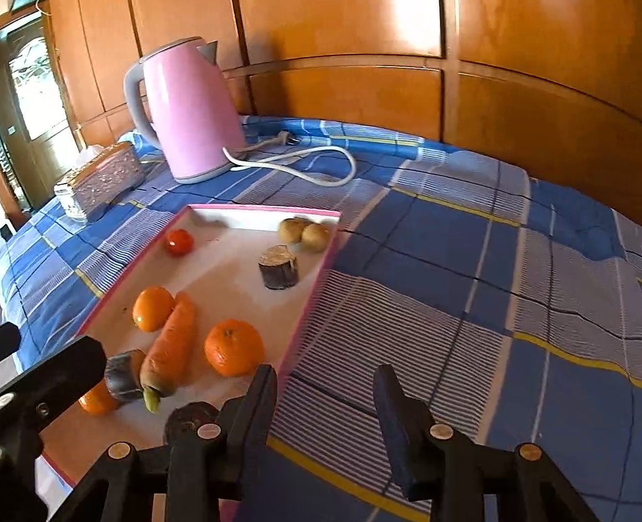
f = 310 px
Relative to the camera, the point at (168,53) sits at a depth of 342mm.
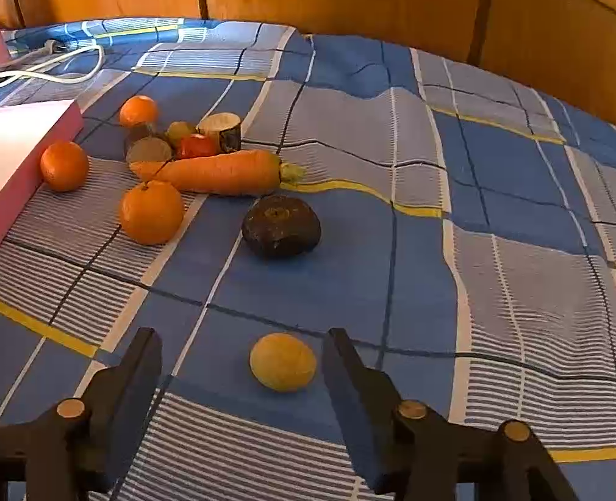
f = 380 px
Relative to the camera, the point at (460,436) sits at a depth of 74mm.
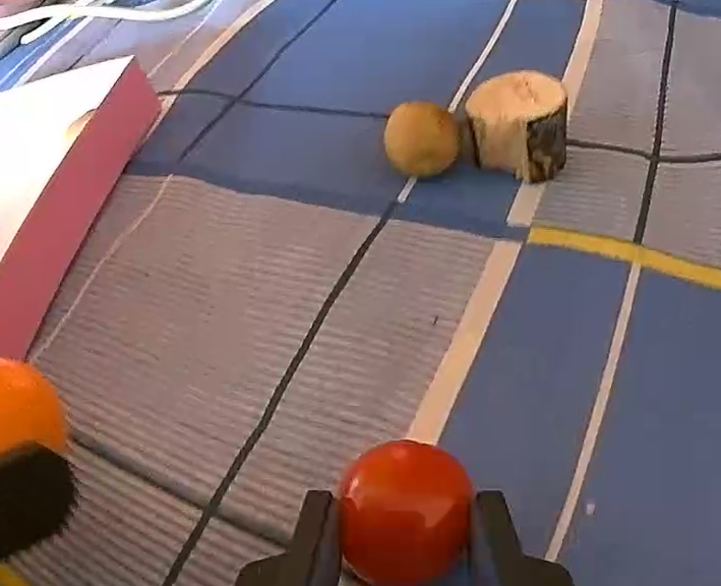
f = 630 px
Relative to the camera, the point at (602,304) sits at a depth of 158mm.
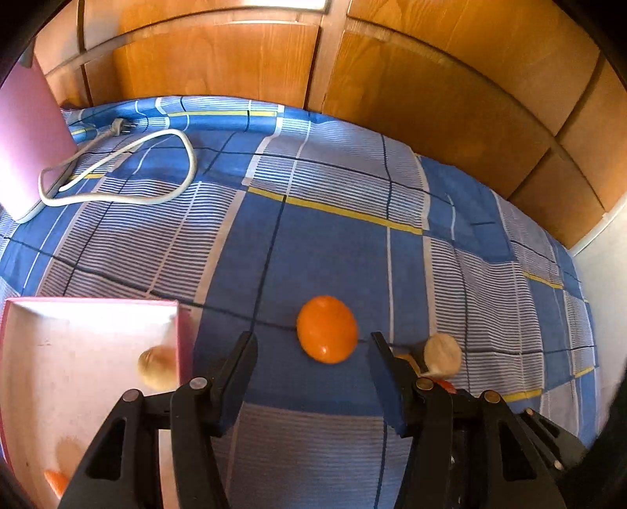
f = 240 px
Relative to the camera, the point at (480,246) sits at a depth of 225mm.
